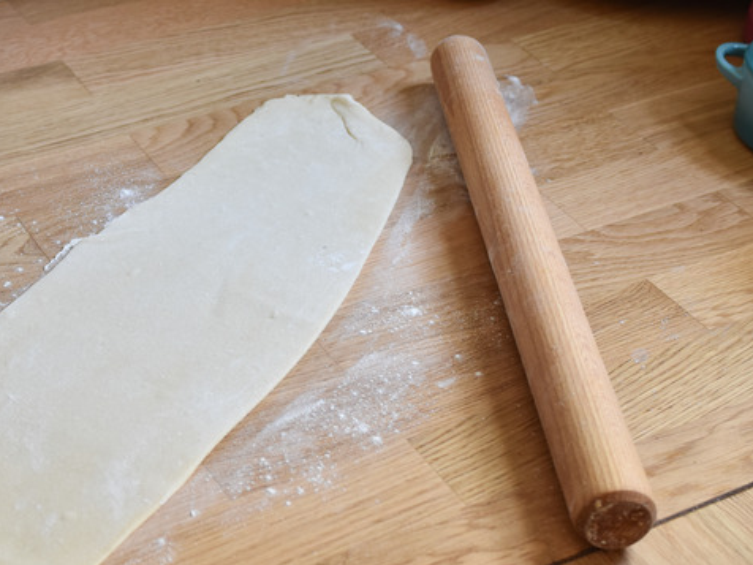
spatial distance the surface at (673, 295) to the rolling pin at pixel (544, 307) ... 130 mm
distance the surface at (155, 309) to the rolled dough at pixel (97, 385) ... 79 mm
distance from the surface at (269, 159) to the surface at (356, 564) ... 378 mm
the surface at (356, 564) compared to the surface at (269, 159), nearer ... the surface at (356, 564)
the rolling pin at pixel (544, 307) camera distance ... 1118 mm
